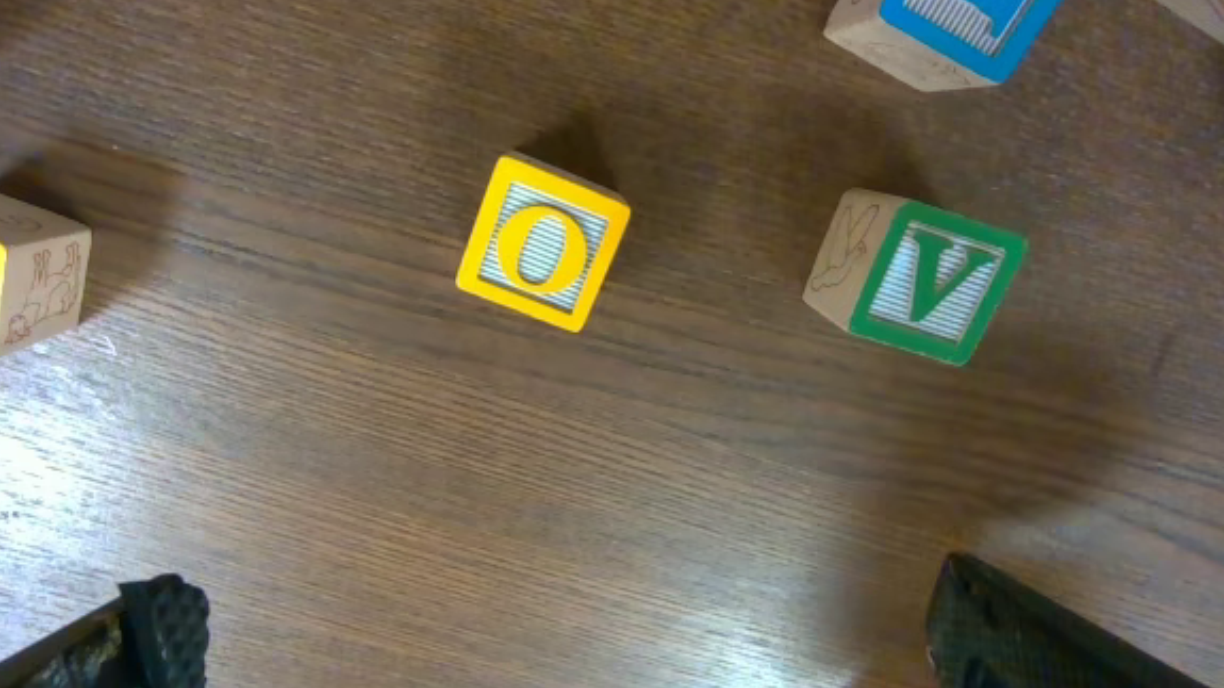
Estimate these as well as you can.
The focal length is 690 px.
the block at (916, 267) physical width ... 1.6 in
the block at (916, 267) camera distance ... 5.8 in
